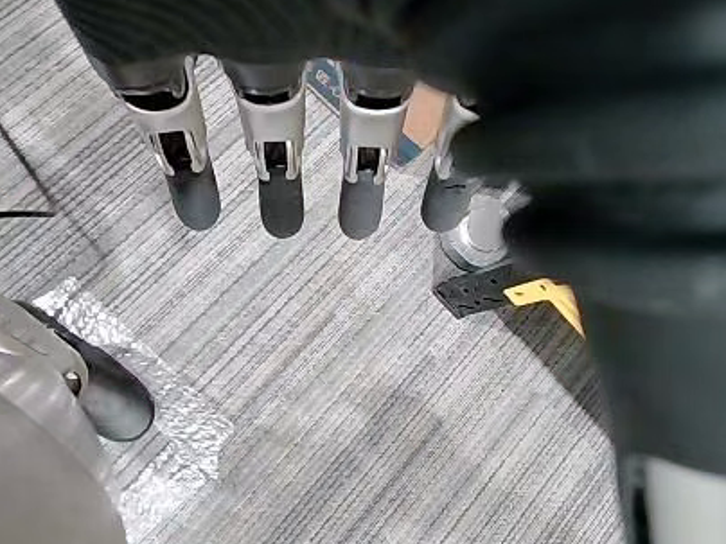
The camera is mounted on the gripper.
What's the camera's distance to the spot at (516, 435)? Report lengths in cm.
64.9 centimetres
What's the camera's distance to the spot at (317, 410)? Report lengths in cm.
58.1 centimetres
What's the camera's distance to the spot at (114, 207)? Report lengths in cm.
56.2 centimetres
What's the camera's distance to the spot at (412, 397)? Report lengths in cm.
61.4 centimetres
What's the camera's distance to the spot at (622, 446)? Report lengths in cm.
7.1 centimetres
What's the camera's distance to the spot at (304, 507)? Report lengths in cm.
56.1 centimetres
